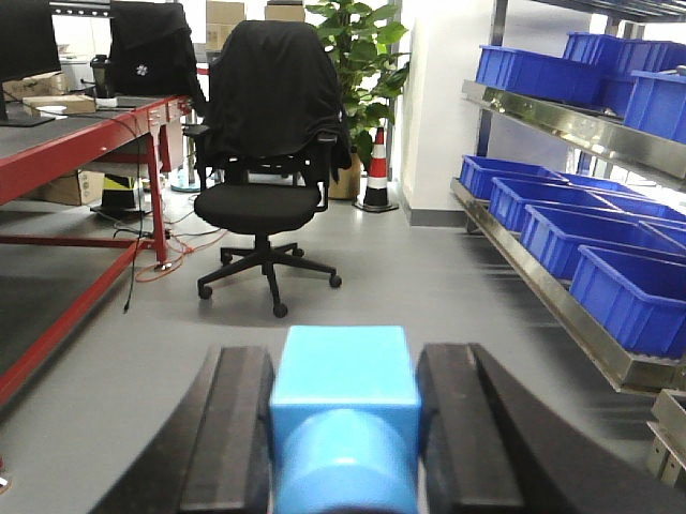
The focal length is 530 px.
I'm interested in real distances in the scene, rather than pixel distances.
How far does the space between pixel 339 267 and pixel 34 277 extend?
1359mm

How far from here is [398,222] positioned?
3.16m

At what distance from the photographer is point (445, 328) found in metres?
2.08

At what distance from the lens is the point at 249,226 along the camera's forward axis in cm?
204.1

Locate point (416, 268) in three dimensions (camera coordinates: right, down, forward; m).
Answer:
(0.363, 0.136, 2.576)

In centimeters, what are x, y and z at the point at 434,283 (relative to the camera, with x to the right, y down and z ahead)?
(42.7, 19.7, 243.6)

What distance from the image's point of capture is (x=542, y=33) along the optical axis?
274.4 cm

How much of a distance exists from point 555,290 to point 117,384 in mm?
1433

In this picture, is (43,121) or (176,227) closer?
(43,121)

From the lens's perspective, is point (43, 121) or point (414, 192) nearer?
point (43, 121)

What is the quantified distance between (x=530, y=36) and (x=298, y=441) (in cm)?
302.8

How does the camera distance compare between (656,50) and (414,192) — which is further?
(414,192)

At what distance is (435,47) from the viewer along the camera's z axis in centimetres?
276.4

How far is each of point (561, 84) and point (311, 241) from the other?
56.07 inches

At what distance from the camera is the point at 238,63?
7.481 feet

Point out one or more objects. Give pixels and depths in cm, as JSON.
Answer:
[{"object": "light blue block", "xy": [343, 423], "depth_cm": 8.8}, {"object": "leafy plant", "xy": [359, 64], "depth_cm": 311.8}, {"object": "striped cone", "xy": [375, 165], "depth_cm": 328.9}, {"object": "black office chair", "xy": [263, 205], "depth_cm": 210.4}, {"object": "steel shelf", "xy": [525, 278], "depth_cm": 191.6}]

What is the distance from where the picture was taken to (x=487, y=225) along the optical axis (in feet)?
7.62

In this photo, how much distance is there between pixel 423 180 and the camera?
9.876 ft
